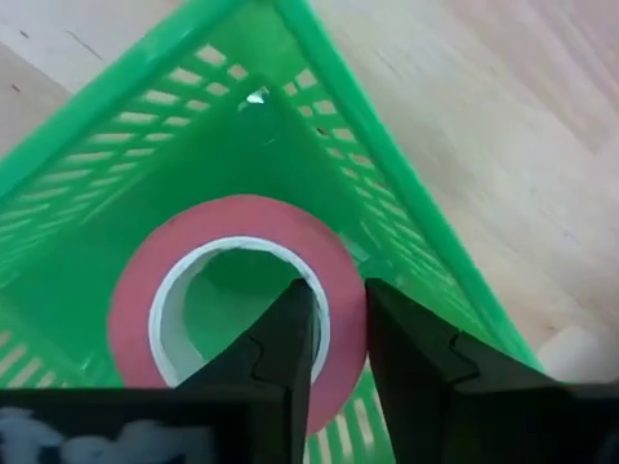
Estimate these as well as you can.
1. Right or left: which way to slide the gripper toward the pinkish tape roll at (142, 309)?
Left
